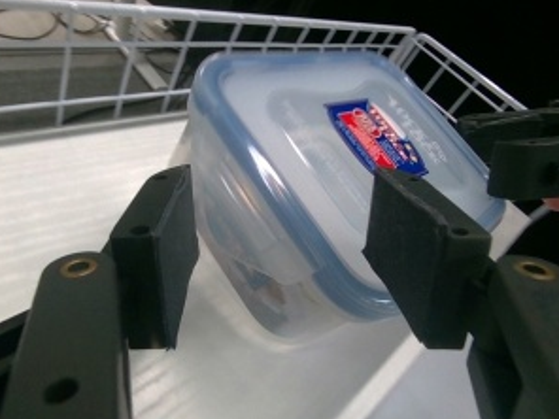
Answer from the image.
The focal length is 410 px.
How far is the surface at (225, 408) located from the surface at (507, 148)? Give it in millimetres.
138 millimetres
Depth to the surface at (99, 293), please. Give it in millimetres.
64 millimetres
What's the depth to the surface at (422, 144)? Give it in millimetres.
180 millimetres
